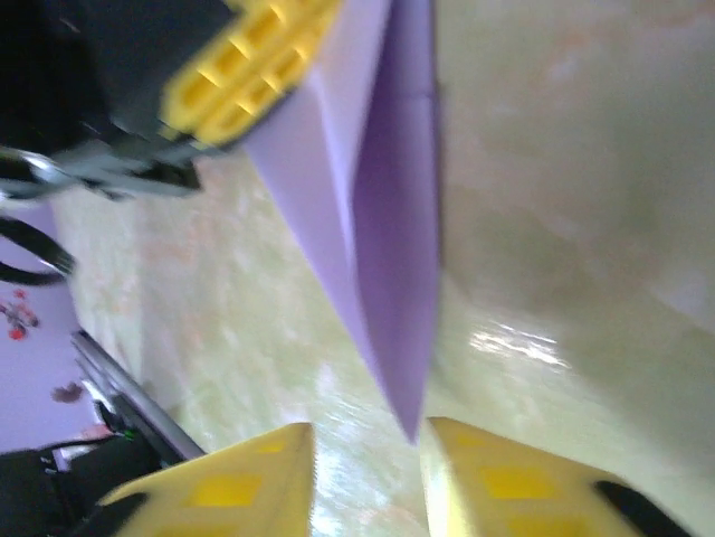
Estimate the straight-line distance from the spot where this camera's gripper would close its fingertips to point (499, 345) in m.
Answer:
0.044

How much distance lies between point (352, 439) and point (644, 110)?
14.5 cm

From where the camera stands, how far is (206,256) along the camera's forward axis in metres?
0.233

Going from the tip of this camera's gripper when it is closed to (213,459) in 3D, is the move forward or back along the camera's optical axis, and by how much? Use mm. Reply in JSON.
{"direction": "back", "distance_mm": 19}

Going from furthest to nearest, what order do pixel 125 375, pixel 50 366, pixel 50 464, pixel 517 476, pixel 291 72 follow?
pixel 50 366
pixel 125 375
pixel 50 464
pixel 291 72
pixel 517 476

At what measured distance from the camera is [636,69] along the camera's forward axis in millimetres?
79

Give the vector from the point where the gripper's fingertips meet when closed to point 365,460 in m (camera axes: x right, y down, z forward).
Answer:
(0.000, 0.038, 0.076)

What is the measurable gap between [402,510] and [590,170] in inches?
5.25

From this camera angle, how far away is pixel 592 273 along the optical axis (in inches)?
3.65

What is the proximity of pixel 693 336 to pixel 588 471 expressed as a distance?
0.037 meters

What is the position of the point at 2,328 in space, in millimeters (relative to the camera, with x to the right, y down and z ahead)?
(-478, 79, 574)

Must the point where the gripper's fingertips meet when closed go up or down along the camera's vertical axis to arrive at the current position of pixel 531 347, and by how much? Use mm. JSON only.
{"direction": "up", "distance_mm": 17}

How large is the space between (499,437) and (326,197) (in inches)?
3.82

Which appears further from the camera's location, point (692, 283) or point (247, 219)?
point (247, 219)

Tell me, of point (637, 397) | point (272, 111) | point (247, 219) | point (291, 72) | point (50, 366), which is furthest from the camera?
point (50, 366)

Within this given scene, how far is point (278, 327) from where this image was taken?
0.194 metres

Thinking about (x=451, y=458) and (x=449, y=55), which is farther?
(x=449, y=55)

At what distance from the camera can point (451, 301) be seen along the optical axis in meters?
0.122

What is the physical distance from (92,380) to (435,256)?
0.638 m

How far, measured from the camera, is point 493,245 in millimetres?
109

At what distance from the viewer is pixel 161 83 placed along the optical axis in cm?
9.9

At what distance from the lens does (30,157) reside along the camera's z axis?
0.348 ft

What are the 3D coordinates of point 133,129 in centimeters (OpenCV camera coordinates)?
(-5.5, -3.4, 10.5)

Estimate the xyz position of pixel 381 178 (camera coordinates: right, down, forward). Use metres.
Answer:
(0.006, -0.027, 0.129)

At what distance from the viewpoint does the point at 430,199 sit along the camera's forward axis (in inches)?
4.66

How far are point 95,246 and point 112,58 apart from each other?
0.371m

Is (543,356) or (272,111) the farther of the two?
(272,111)
